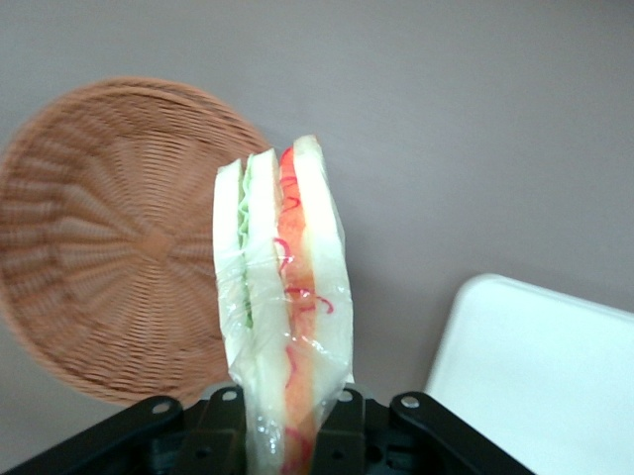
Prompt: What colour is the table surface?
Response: The table surface is grey.

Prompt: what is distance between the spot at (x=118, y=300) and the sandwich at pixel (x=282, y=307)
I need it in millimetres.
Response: 324

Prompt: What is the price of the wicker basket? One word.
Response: Unknown

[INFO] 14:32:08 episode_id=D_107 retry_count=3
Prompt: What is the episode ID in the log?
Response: It is D_107.

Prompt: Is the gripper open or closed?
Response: The gripper is closed around the wrapped item.

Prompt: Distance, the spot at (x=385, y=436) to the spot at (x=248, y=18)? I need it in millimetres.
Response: 386

